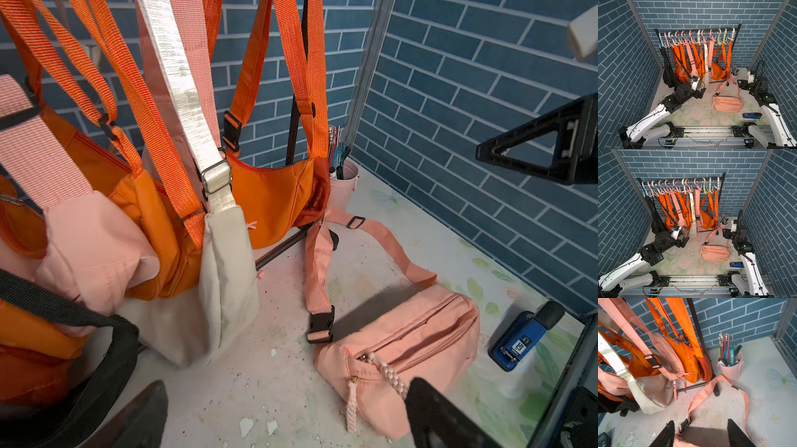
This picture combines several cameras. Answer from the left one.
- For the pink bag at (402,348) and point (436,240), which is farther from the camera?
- point (436,240)
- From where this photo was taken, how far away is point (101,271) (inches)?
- about 8 inches
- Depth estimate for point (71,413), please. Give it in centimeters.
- about 19 centimeters
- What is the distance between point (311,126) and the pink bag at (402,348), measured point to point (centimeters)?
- about 34 centimeters
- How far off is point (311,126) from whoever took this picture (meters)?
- about 0.40 meters
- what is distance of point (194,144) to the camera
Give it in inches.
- about 9 inches
